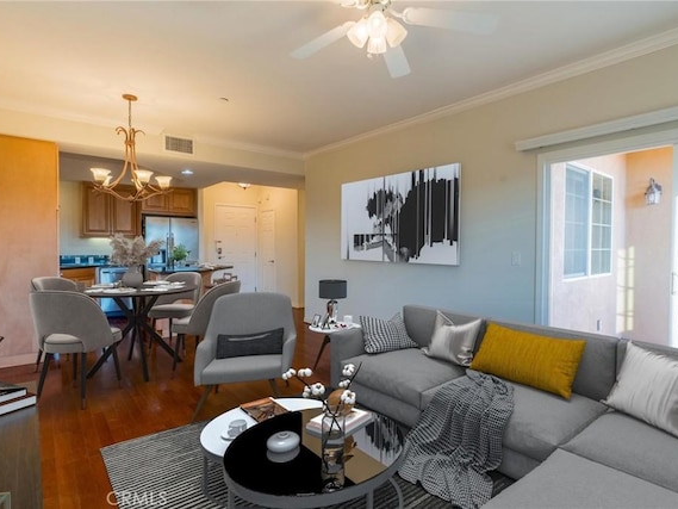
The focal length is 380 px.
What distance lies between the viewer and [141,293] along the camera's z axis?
3.58 m

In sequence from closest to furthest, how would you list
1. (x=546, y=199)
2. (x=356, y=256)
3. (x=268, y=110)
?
(x=546, y=199) < (x=268, y=110) < (x=356, y=256)

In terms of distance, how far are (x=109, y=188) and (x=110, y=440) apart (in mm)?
2593

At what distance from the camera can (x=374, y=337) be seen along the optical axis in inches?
121

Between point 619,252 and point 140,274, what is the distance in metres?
5.43

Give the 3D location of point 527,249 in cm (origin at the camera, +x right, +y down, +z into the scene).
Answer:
(167, -4, 332)

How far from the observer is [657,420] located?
5.72 ft

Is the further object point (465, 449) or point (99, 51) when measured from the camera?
point (99, 51)

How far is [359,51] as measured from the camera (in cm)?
278

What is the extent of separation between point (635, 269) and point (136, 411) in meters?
5.36

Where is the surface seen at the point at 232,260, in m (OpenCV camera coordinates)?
(-2.36, 0.13, 8.57)

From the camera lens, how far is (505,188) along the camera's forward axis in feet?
11.4

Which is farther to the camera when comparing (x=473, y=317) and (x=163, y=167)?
(x=163, y=167)

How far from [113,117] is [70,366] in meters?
2.72

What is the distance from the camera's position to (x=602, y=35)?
254 cm

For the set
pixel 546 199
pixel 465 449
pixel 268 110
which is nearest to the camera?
pixel 465 449

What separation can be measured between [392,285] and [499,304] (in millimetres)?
1377

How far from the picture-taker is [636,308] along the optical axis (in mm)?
4325

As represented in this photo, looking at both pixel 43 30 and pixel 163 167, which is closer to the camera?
pixel 43 30

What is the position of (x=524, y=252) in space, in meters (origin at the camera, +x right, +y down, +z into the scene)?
(1.65, -0.02, 3.33)

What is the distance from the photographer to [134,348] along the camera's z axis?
15.1ft

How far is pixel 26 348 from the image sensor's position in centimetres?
414

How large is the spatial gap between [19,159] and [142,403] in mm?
2923
